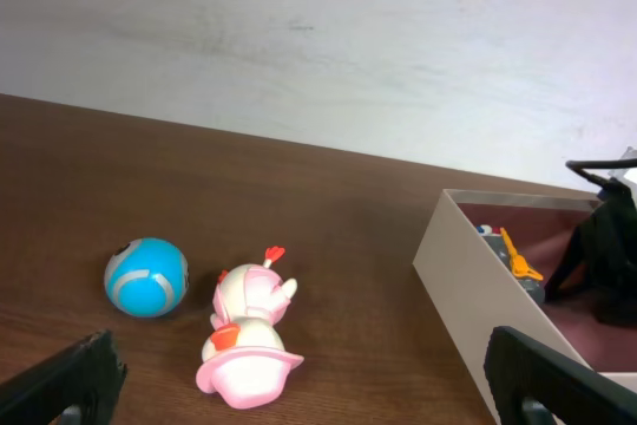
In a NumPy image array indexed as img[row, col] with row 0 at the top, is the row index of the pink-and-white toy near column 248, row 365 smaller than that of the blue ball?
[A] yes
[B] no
[B]
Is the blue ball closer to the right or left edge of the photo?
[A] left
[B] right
[A]
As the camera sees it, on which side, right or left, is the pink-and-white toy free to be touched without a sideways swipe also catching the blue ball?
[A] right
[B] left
[A]
